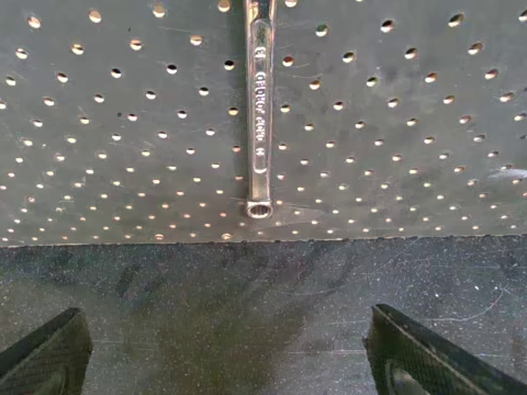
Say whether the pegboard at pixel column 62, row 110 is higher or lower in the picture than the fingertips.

higher

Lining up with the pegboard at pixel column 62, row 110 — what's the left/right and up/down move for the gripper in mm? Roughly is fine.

left by 87 mm, up by 34 mm

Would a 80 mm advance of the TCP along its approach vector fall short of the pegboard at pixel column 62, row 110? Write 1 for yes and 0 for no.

1

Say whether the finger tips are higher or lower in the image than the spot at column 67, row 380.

higher

